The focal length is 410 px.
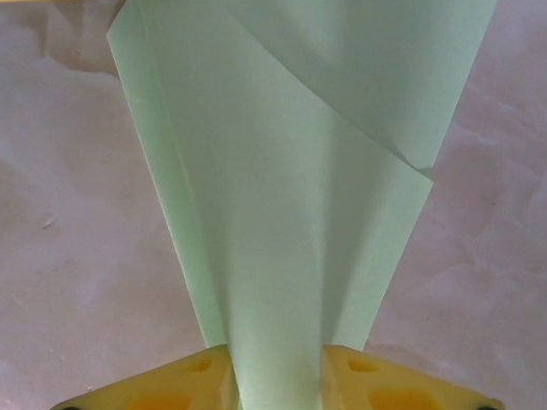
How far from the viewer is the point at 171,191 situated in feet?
0.347

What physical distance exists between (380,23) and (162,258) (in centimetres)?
8.7

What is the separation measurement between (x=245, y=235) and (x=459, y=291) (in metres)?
0.060

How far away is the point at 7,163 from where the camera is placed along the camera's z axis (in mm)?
106

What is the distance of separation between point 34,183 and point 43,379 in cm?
4.9

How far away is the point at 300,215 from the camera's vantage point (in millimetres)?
104

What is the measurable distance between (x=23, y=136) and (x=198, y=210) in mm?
51

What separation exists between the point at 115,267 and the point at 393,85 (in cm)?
8.8

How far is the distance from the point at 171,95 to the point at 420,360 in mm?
95

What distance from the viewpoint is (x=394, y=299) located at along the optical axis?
108 millimetres

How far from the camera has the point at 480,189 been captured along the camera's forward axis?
115mm

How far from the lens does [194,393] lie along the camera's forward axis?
69 mm

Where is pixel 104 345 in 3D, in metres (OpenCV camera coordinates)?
(-0.042, 0.035, 0.101)

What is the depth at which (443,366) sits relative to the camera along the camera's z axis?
0.107 metres

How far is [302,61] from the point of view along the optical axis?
0.111m

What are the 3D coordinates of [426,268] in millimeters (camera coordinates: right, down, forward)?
(42, 17, 110)

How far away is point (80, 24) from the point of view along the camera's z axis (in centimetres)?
11.4

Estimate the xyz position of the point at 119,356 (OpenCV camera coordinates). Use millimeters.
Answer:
(-38, 37, 101)
